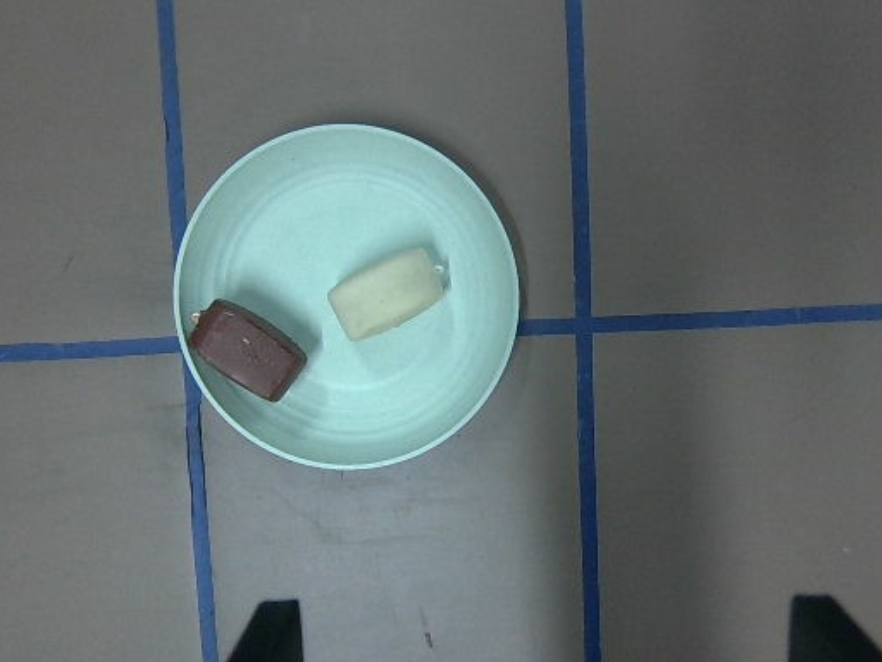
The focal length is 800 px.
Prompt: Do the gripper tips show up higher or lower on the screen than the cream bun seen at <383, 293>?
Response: lower

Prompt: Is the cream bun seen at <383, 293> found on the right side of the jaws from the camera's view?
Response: no

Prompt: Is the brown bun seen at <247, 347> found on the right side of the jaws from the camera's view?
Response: no

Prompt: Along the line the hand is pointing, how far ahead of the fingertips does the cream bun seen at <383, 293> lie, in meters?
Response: 0.293 meters

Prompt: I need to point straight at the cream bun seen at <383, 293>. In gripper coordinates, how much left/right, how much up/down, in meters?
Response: left: 0.066 meters, up: 0.047 meters

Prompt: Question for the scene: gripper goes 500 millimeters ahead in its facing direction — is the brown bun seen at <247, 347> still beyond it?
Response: no

